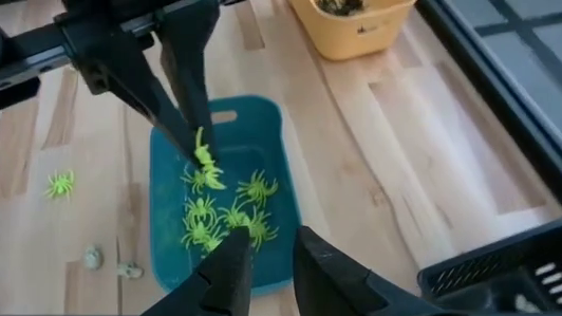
required lateral move for the black basket at (520, 275): Right.
the black basket at (520, 275) along-axis offset from the jaw tips: 11 centimetres.
forward fingertip travel left to the teal bin at (250, 149): 21 centimetres.
